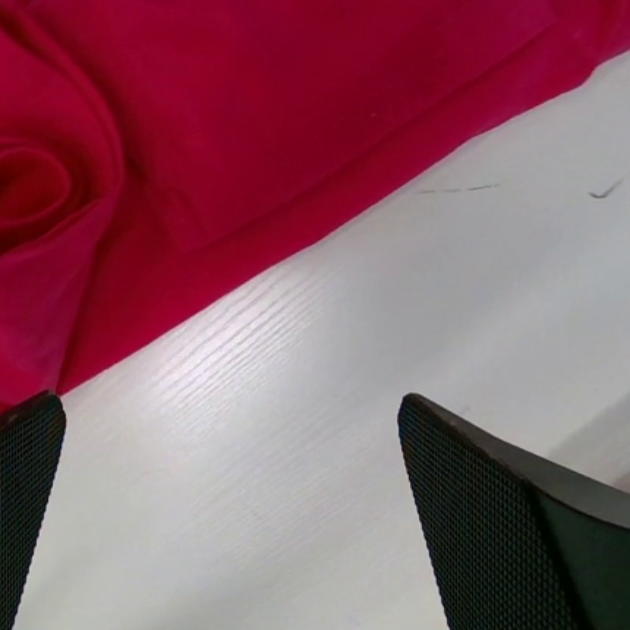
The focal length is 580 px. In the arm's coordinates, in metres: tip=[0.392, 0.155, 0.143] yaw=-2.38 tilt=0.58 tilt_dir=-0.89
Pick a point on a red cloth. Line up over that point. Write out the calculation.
Red cloth: pixel (35, 172)
Where the gripper would land: (218, 299)
Gap right in the image ~ -0.068 m
Gap up in the image ~ 0.055 m
Image right, in the arm's axes = (cos(yaw), sin(yaw)) = (cos(-2.38), sin(-2.38)) = (-0.724, -0.690)
Image up, in the arm's axes = (-sin(yaw), cos(yaw)) = (0.690, -0.724)
Move = gap right * image right + gap up * image up = -0.068 * (-0.724, -0.690) + 0.055 * (0.690, -0.724) = (0.087, 0.007) m
Target = tip + move = (0.392, 0.155) + (0.087, 0.007) = (0.479, 0.162) m
Distance to move = sqrt(0.087**2 + 0.007**2) = 0.087 m
Already lined up (within 0.02 m)? 0.087 >= 0.02, so no
